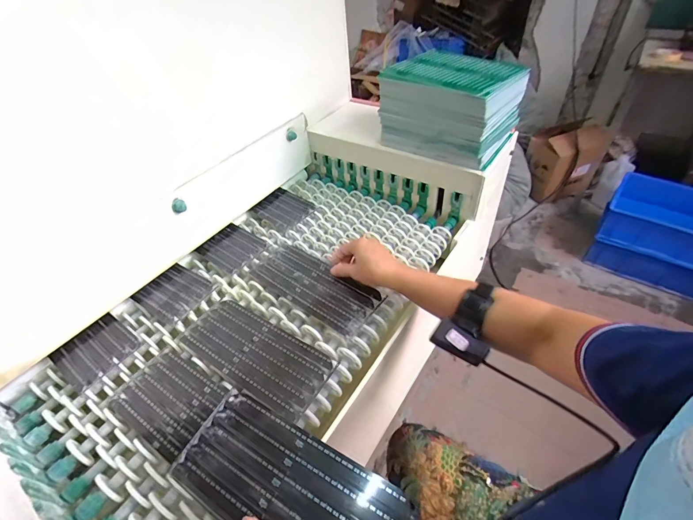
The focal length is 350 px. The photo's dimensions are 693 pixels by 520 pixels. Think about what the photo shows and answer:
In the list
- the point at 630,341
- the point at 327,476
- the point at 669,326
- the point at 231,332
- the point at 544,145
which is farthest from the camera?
the point at 544,145

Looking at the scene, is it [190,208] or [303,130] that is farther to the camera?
[303,130]

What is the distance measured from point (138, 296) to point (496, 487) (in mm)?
662

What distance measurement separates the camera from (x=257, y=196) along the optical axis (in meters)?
0.76

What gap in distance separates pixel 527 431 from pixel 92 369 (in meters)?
1.30

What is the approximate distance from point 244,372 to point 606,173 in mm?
2108

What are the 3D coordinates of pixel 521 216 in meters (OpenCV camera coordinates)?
(1.008, -0.248, 2.016)

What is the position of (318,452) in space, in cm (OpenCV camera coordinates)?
(-2.9, 19.7, 36.0)

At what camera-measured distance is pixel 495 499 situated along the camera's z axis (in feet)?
1.72

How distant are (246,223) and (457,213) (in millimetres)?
435

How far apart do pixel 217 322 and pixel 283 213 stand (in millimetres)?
287

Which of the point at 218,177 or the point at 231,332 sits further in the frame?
the point at 218,177

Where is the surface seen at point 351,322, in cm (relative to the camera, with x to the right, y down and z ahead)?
(0.8, 9.3, 52.5)

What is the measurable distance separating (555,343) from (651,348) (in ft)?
0.45

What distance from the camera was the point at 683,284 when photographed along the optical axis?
148.5 centimetres

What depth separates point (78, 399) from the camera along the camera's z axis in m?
0.49

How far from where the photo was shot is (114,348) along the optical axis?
531 mm

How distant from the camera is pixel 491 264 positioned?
1.83 meters

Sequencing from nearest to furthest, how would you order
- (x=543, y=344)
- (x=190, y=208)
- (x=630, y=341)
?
(x=630, y=341)
(x=543, y=344)
(x=190, y=208)

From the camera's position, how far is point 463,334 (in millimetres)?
450

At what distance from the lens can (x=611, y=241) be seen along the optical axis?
61.24 inches

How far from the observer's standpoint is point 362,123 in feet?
2.68
